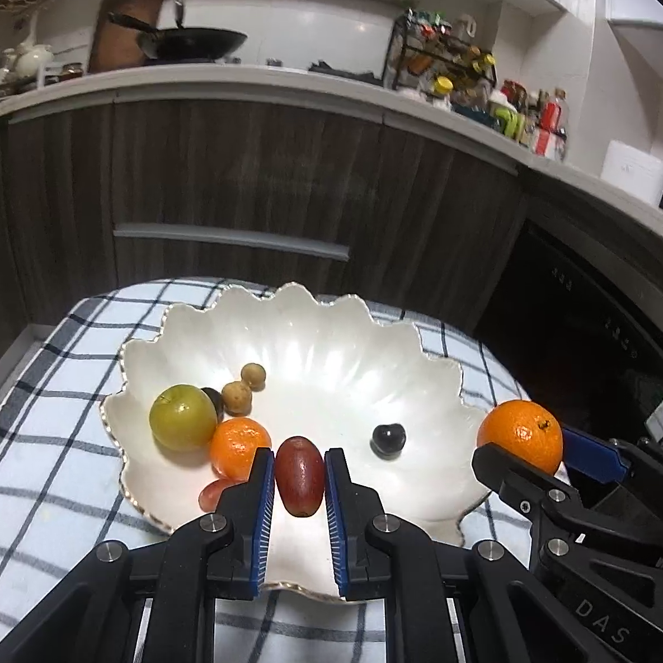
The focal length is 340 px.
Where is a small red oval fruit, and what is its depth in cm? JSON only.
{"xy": [297, 461], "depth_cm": 11.3}
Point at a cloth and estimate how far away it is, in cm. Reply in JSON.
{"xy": [37, 494], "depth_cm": 19.1}
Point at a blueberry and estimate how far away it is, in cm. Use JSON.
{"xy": [388, 438], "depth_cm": 26.9}
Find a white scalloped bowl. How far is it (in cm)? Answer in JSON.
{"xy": [344, 372], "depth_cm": 33.7}
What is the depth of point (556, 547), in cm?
6.8
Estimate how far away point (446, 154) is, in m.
0.597
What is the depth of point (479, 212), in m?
0.684
